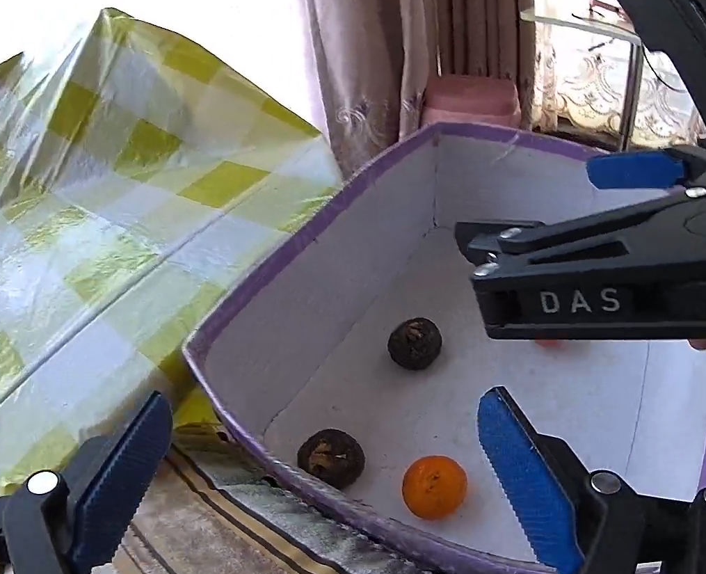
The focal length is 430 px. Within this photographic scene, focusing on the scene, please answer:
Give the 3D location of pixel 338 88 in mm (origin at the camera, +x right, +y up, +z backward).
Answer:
(-34, 531, -1062)

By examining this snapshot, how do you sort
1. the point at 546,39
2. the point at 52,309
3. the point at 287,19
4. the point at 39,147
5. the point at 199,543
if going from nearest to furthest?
the point at 199,543 → the point at 52,309 → the point at 39,147 → the point at 287,19 → the point at 546,39

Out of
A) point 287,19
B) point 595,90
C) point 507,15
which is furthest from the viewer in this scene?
point 595,90

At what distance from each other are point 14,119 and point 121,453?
53.9 centimetres

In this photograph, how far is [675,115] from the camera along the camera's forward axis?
1286 mm

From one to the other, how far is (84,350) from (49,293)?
0.076 meters

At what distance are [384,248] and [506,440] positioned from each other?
26.8 cm

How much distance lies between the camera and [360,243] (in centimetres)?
31.5

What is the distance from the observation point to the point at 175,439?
215 millimetres

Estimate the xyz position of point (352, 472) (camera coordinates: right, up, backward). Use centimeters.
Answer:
(0.1, -11.1, -24.0)

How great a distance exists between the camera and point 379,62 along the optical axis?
1.009 metres

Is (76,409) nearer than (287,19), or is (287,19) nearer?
(76,409)

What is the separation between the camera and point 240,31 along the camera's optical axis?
0.883m

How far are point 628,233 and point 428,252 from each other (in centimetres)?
31.4

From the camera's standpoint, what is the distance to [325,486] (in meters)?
0.137

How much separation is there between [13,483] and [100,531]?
14.3 centimetres

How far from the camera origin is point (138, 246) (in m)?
0.266

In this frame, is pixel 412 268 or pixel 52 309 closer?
pixel 52 309

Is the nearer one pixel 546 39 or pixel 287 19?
pixel 287 19

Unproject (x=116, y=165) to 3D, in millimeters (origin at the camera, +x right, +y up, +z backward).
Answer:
(-228, 119, -359)

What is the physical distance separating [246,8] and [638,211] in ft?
3.497

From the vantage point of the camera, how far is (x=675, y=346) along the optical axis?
0.932 feet

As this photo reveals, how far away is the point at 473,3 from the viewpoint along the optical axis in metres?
1.198
